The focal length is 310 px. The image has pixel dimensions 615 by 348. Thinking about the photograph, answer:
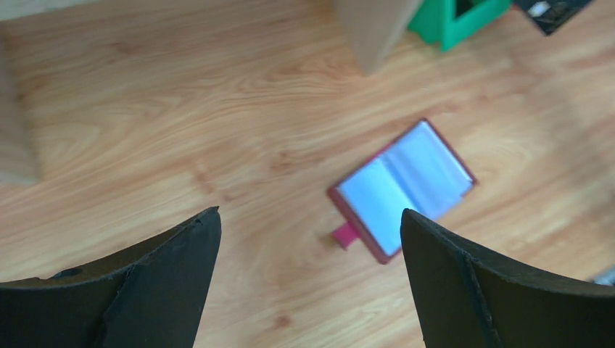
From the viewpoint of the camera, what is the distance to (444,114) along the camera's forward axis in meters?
0.396

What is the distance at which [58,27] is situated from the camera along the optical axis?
1.145 ft

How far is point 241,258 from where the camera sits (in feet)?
1.073

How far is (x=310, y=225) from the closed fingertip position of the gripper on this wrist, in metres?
0.198

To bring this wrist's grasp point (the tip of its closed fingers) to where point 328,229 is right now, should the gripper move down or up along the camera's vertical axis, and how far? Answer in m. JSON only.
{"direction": "down", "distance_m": 0.040}

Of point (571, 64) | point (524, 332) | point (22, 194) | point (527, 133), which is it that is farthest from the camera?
point (571, 64)

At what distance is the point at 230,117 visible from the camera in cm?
35.6

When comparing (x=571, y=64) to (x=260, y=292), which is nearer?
(x=260, y=292)

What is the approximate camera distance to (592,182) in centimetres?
40.8

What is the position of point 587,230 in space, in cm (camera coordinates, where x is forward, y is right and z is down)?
(39.2, 34.7, 6.8)

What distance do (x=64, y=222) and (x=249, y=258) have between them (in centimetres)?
18.7

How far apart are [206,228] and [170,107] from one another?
0.270 meters

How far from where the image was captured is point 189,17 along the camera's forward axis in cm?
37.4

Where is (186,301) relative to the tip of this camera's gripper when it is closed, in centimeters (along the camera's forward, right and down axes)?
(-4.3, -4.2, 2.5)

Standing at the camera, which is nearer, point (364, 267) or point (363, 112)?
point (364, 267)

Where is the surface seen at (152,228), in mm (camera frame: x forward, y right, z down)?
(320, -165, 53)

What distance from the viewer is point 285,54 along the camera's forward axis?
0.381 meters

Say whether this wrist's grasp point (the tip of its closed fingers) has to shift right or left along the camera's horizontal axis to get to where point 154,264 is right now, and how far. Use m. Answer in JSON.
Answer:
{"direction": "left", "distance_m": 0.042}

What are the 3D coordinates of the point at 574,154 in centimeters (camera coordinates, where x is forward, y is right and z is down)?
(41.2, 34.7, -3.0)

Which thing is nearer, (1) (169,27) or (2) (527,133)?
(1) (169,27)

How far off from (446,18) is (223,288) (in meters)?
0.383

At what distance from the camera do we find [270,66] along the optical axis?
0.376 metres

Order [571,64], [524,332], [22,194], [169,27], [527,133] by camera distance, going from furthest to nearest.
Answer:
[571,64]
[527,133]
[169,27]
[22,194]
[524,332]

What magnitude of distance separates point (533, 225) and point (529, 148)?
0.100m

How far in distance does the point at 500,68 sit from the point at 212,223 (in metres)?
0.447

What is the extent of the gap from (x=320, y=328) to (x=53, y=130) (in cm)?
34.9

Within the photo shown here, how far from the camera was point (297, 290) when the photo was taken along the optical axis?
32.9 centimetres
